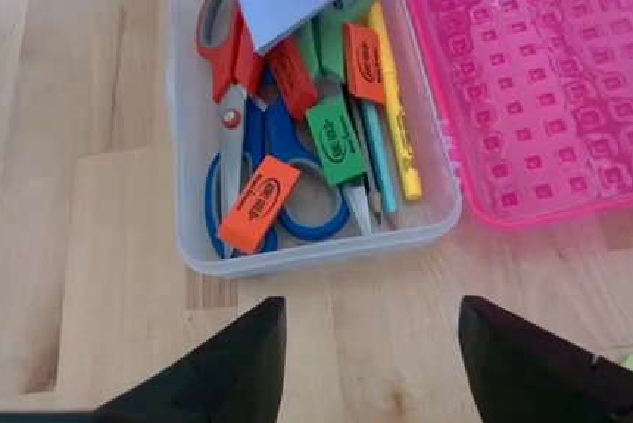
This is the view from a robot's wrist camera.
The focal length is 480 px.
Q: In a top-to-bottom list of what's in the photo, would the red-handled scissors seen at 224,56 be placed after the blue-handled scissors seen at 281,139?
A: No.
Q: If the gripper ignored the item closer to the image's top edge, which of the red-handled scissors seen at 224,56 or the blue-handled scissors seen at 281,139 would it pick?
A: The blue-handled scissors.
